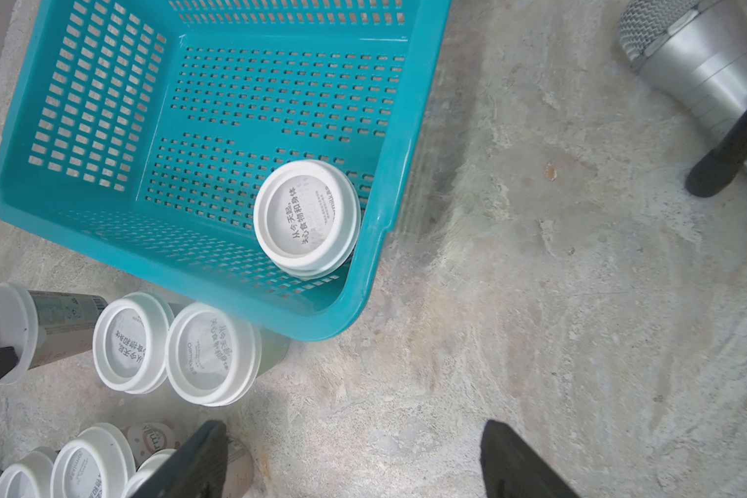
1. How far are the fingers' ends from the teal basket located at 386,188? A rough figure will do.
11 cm
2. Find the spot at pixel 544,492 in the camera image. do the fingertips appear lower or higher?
higher
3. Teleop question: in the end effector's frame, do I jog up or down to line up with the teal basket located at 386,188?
up
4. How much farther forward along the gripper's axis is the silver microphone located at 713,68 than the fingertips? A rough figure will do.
15 cm
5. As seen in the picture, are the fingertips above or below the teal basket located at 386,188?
below
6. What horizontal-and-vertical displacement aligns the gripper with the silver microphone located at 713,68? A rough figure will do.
right 20 cm / up 9 cm
